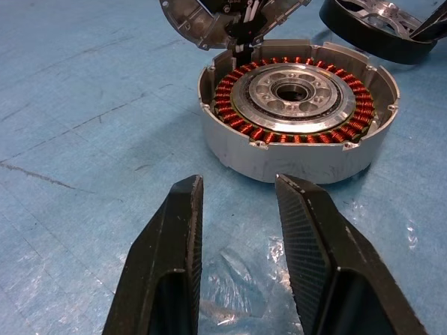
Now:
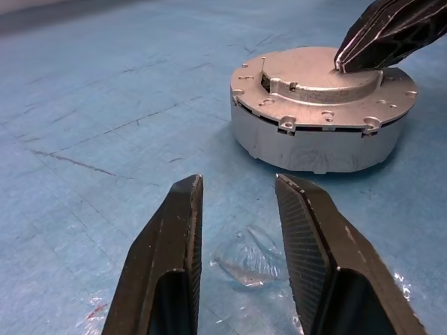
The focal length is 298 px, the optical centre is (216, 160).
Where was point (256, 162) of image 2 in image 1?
[229, 170]
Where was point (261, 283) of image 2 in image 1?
[235, 320]
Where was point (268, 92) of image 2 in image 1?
moved
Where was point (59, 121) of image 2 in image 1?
[10, 119]
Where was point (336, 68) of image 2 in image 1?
moved
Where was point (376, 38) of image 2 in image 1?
moved
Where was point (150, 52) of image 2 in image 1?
[114, 25]
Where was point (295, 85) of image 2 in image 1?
moved
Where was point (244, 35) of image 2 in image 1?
hidden
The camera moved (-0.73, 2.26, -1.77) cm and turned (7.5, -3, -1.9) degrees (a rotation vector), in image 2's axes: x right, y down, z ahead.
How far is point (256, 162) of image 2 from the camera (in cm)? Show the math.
Same point in image 1: (229, 170)
Lens distortion: small
Without the rotation = (229, 170) rotated by (-7.5, 3, 1.9) degrees = (244, 210)
Shift in y = 210 - 162 = 48 px
Pixels from centre = 210 - 160 = 50 px
Depth = (focal length × move down - pixels from centre × move ahead) / shift = (298 × 2.26 - 50 × (-1.77)) / 48 = (673.48 - (-88.5)) / 48 = 761.98 / 48 = 15.9 cm
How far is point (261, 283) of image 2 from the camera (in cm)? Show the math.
Same point in image 1: (235, 320)
Lens distortion: small
Without the rotation = (235, 320) rotated by (-7.5, 3, 1.9) degrees = (247, 376)
Shift in y = 376 - 283 = 93 px
Pixels from centre = 376 - 160 = 216 px
Depth = (focal length × move down - pixels from centre × move ahead) / shift = (298 × 2.26 - 216 × (-1.77)) / 93 = (673.48 - (-382.32)) / 93 = 1055.8 / 93 = 11.4 cm
